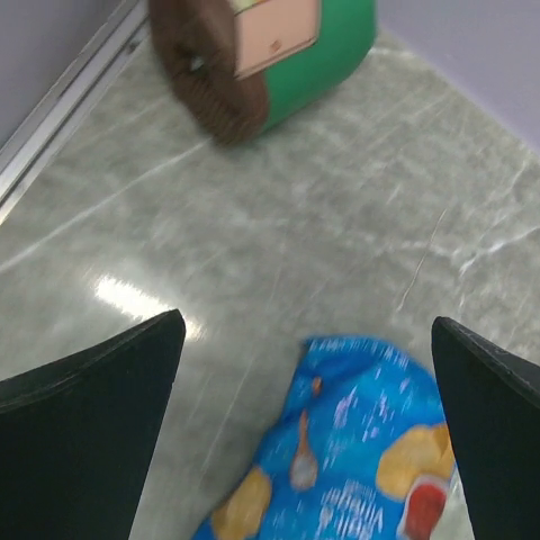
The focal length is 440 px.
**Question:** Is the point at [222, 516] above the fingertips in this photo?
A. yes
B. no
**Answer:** B

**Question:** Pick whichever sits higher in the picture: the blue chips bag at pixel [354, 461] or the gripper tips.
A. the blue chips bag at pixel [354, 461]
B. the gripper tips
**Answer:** B

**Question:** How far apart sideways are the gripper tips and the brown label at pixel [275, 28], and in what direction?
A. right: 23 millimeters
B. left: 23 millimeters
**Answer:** B

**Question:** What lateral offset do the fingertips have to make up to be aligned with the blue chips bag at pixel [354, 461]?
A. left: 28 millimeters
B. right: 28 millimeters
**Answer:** B

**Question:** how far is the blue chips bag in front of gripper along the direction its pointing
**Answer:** 9 millimeters

